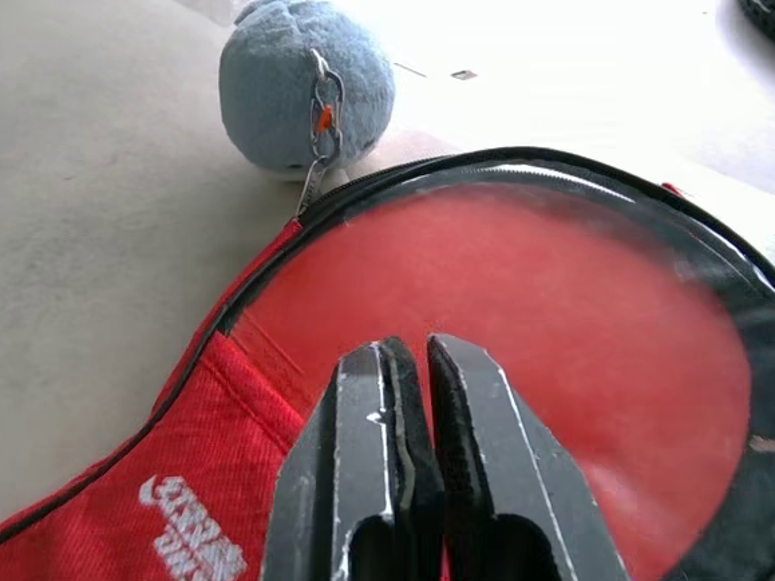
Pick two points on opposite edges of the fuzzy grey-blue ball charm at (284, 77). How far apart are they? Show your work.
True span: about 6.8 cm
Opposite edges: (230, 38), (375, 144)
Apparent span = sqrt((375 - 230)^2 + (144 - 38)^2) = 180 px
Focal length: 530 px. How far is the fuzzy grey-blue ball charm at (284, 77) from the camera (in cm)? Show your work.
Depth = focal length * true span / apparent span = 530 * 6.8 / 180 = 20.0 cm
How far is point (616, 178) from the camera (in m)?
0.18
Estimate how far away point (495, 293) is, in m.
0.16
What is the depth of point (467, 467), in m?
0.06
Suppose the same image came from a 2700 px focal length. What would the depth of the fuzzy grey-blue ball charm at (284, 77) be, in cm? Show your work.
Depth = focal length * true span / apparent span = 2700 * 6.8 / 180 = 102.0 cm
